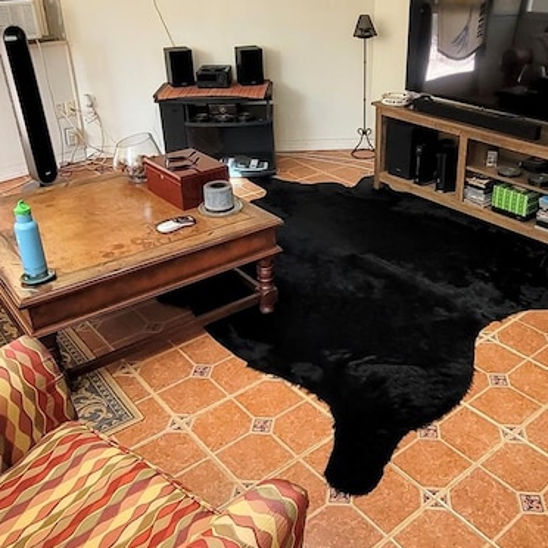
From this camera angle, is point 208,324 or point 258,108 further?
point 258,108

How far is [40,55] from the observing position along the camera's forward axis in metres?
4.38

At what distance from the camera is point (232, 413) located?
7.60ft

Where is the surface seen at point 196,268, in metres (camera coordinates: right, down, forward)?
(-0.31, -0.03, 2.53)

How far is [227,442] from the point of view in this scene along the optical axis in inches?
86.1

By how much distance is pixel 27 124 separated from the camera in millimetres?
3621

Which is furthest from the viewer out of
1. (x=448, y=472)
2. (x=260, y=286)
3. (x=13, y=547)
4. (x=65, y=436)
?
(x=260, y=286)

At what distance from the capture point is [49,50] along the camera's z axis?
4412 millimetres

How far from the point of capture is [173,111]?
4.26m

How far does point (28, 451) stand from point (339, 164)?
3.44 m

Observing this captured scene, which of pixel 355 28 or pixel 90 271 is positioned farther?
pixel 355 28

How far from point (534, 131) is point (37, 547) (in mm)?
2929

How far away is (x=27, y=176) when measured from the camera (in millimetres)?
4534

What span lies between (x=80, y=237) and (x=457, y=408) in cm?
161

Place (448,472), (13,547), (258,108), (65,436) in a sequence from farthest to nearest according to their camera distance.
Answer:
(258,108) → (448,472) → (65,436) → (13,547)

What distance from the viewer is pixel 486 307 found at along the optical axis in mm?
2813

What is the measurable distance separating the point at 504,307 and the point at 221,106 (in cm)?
251

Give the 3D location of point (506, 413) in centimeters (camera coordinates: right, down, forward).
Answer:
(86, 51, 221)

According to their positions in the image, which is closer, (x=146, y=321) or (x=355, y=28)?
(x=146, y=321)

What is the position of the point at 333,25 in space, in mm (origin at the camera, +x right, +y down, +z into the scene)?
(455, -1899, 4481)

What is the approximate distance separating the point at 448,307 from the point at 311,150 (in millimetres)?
2448

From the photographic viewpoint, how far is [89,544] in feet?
4.54

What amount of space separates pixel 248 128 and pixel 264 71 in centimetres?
55
